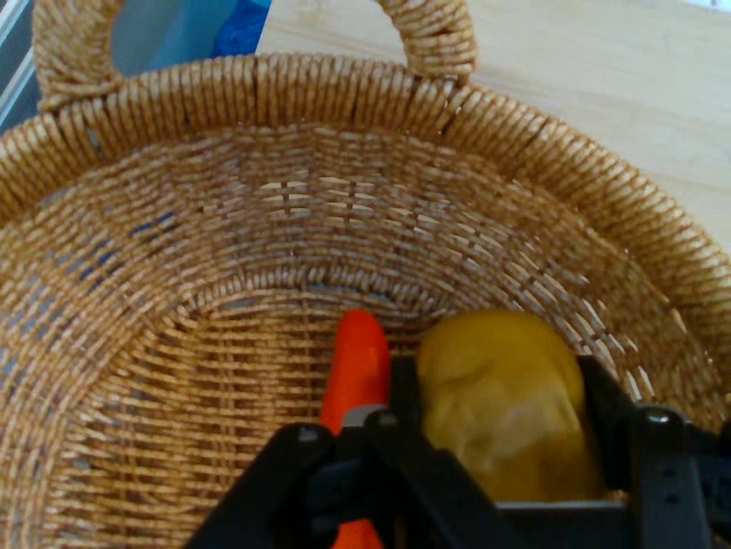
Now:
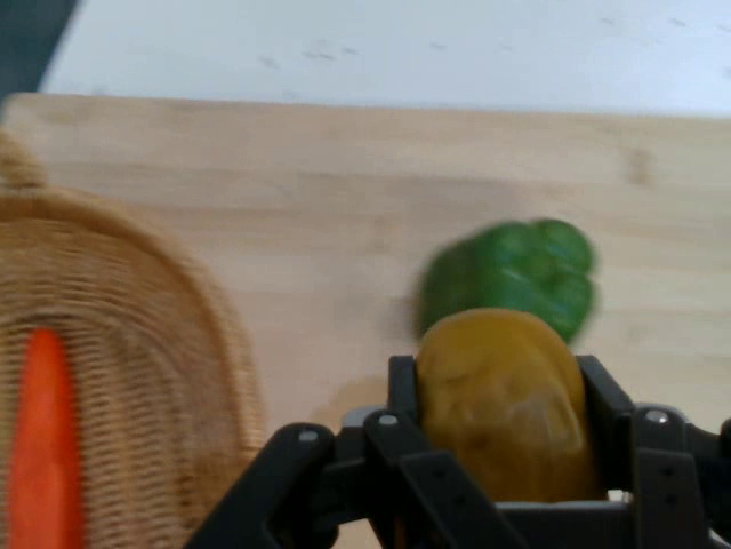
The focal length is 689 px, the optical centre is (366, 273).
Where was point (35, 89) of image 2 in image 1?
out of view
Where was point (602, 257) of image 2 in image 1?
out of view
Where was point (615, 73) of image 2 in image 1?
out of view
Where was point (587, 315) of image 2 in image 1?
out of view
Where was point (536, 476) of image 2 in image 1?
moved
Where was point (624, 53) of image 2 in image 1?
out of view
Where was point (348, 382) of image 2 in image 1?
out of view
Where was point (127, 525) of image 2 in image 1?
out of view
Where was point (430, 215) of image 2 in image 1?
out of view
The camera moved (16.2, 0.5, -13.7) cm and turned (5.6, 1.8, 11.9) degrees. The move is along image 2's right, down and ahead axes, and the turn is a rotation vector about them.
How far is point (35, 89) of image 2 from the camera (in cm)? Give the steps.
Match in image 1: out of view, so can't triangulate
Depth ≈ 44.5 cm
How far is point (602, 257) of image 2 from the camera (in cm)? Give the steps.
Match in image 1: out of view, so can't triangulate
Depth ≈ 37.2 cm
